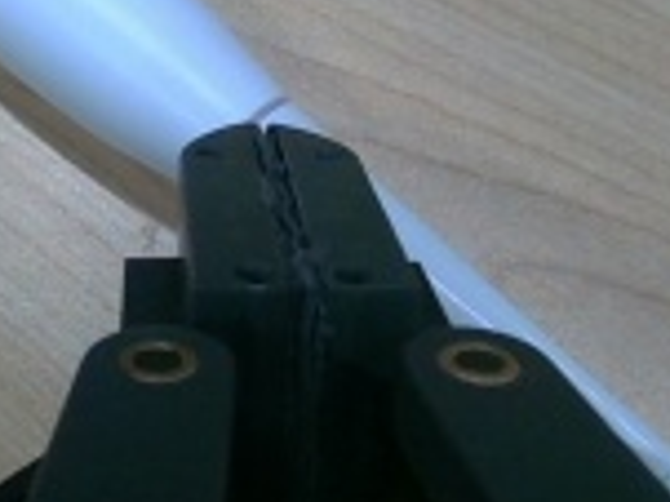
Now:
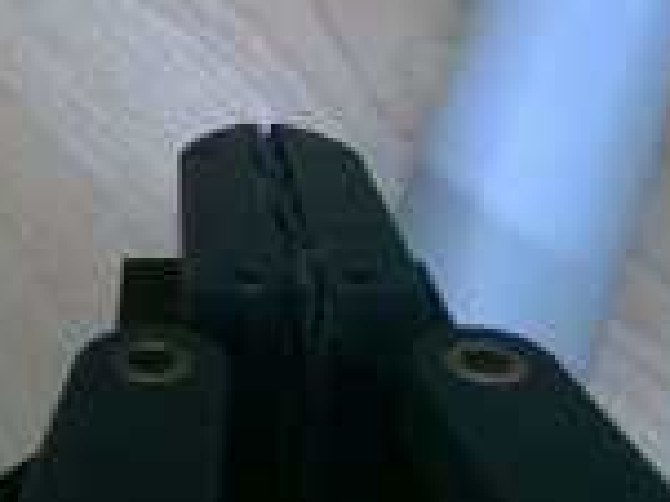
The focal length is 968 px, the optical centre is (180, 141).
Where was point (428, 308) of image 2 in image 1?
on the gripper
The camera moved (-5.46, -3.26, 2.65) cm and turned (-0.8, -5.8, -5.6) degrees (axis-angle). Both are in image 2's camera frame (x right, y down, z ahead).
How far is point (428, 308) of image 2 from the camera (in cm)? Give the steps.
Same point in image 1: it moves with the camera, so can't triangulate
Depth by eye ≈ 7.8 cm
